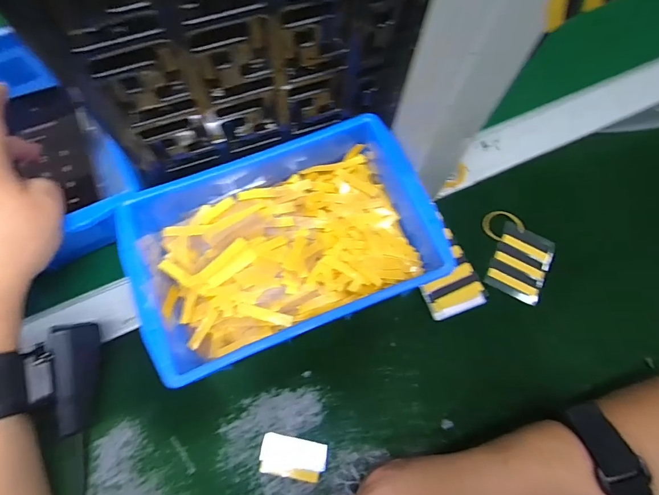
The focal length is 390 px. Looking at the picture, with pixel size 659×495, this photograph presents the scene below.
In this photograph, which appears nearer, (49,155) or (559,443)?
(559,443)

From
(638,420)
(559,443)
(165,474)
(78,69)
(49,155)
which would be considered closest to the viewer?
(78,69)

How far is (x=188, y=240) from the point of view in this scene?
29.4 centimetres

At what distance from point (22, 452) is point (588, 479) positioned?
1.056 feet

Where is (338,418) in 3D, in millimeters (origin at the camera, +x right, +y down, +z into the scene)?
(6, 124, 281)

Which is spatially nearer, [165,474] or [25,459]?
[25,459]

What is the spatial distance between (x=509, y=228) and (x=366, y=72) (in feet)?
0.592

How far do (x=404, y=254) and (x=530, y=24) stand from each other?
156mm

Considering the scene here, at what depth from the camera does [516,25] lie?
0.184 metres

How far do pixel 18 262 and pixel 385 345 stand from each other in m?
0.246

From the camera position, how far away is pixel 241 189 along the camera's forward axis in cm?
30.1

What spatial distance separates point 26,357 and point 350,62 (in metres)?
0.266

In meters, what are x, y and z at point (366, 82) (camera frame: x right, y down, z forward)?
(0.025, -0.110, 0.260)

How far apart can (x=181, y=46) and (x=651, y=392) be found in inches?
14.75

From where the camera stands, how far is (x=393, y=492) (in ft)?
0.696

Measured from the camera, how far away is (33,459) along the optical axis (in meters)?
0.234

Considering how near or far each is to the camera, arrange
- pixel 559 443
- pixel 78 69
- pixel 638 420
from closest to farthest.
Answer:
pixel 78 69 → pixel 559 443 → pixel 638 420

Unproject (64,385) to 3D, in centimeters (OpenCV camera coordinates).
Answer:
(-16.8, 8.8, 24.7)

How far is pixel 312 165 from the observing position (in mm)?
311

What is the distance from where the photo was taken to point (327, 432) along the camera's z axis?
277 millimetres

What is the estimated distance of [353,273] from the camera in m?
0.277

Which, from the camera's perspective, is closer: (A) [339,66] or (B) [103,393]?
(A) [339,66]

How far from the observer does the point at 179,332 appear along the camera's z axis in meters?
0.267
